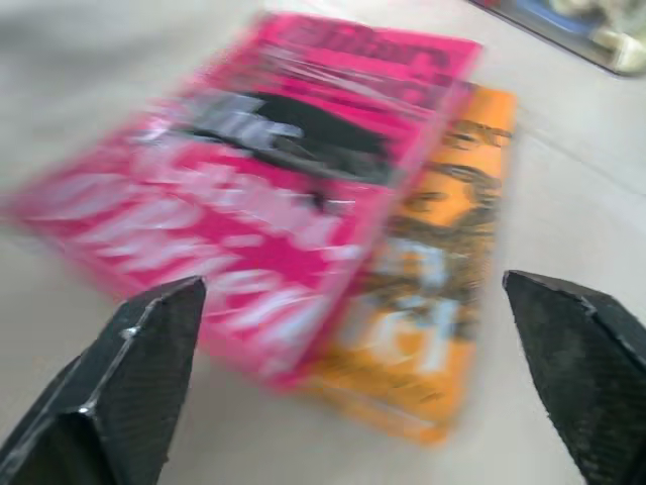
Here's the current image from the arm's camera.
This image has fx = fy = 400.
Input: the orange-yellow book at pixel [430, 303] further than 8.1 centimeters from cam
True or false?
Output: true
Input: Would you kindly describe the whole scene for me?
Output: Two book-like items, one bright pink and one orange, lie overlapping on a pale surface, with the pink one on top. Two dark gripper fingers reach in from the lower left and right, and part of another object shows in the top right corner. The picture is quite blurry.
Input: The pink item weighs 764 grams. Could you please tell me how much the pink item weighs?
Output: 764 grams
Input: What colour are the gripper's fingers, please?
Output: Black
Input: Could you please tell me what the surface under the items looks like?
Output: A pale, off-white surface
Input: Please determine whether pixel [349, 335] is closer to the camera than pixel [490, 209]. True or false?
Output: true
